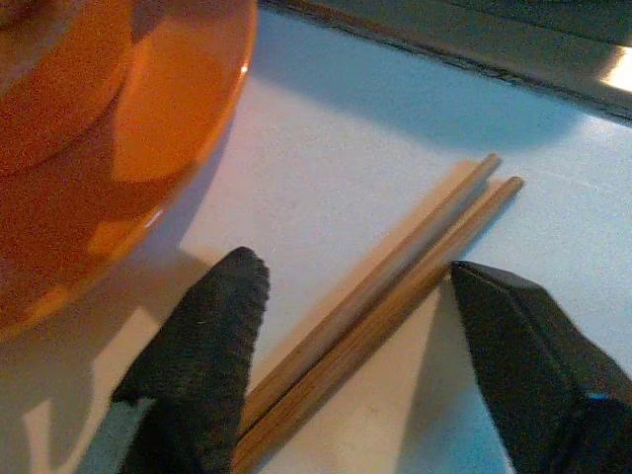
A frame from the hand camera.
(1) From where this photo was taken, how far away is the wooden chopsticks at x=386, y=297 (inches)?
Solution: 4.2 inches
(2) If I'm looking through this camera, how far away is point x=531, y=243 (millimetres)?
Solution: 106 millimetres
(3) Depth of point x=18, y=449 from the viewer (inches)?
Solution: 4.6 inches
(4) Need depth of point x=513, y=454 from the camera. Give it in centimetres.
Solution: 7.3 centimetres
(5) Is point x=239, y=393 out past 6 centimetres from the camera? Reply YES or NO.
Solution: YES
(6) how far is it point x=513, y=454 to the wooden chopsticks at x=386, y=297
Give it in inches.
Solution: 1.8 inches
